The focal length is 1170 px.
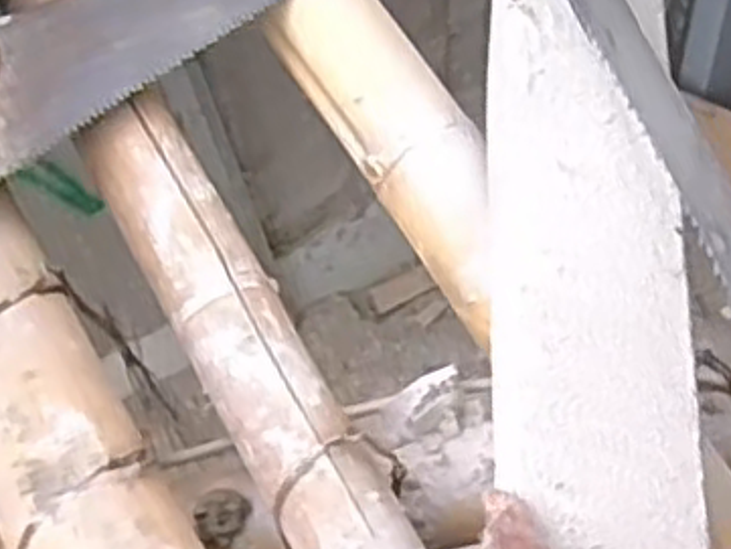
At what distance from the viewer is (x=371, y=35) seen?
2.543ft

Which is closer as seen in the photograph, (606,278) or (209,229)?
(606,278)

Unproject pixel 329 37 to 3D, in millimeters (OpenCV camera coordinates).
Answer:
(-21, -154, 773)

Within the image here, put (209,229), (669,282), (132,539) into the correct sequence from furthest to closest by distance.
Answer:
(209,229), (132,539), (669,282)

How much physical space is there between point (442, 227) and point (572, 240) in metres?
0.246

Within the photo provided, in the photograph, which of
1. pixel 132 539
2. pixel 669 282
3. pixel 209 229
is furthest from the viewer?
pixel 209 229

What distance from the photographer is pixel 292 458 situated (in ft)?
2.196

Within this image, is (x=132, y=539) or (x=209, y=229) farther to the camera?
(x=209, y=229)

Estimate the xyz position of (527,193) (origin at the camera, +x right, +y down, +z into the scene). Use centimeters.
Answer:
(6.9, -3.4, 48.7)

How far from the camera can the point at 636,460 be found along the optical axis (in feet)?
1.455

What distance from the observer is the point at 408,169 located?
731 mm

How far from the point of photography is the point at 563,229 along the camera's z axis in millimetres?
479

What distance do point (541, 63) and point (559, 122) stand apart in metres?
0.030

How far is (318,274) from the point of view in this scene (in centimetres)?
246.2

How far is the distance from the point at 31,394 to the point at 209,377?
0.095 metres

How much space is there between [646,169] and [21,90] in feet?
1.387

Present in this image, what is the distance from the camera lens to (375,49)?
0.770 m

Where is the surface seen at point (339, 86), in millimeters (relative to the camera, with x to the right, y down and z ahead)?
(-14, -123, 773)

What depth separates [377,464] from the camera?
0.690 meters

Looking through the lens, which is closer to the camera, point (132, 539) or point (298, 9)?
point (132, 539)

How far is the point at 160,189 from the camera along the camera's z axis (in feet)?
2.423

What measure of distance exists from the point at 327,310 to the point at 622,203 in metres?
2.025

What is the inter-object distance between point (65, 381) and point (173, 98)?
1209mm
